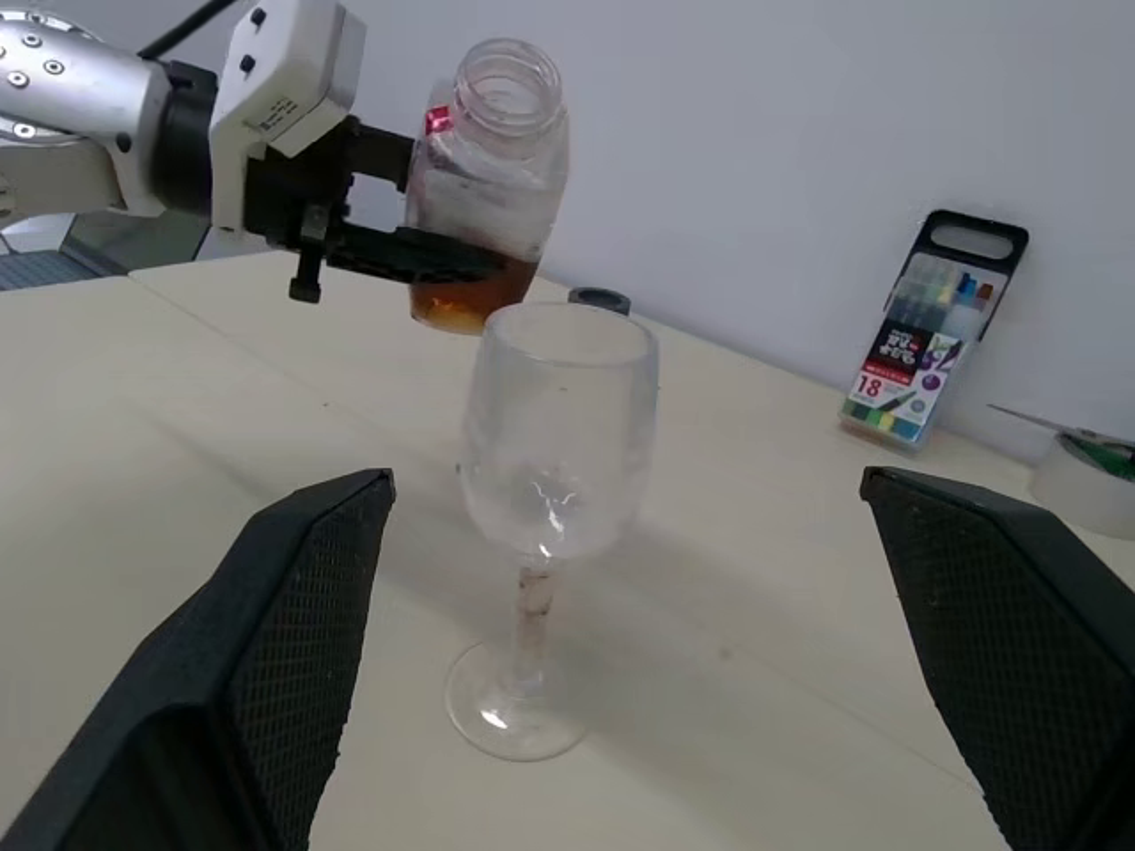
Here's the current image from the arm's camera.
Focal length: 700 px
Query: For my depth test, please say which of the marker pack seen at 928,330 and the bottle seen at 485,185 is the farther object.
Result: Probably the marker pack.
